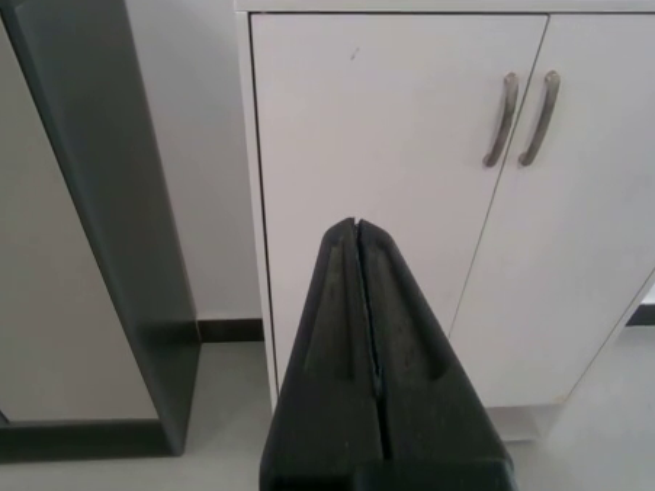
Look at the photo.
Input: Find the distance between the point at x=93, y=315 and the camera.
Output: 577 millimetres.
Input: Of the point at x=334, y=121 and the point at x=474, y=304, which sits deeper in the scene?
Output: The point at x=474, y=304.
Input: From where this photo was taken, how far away is the point at x=70, y=103?
Output: 446 millimetres.
Input: Distance from camera to the point at x=179, y=21: does it exceed 300 millimetres? (Y/N)
Output: Y.
Input: Measure the point at x=465, y=266 to the point at x=70, y=103, straight line.
Output: 457 millimetres.
Input: dist the point at x=93, y=315 to the point at x=177, y=47?
Output: 369 millimetres.
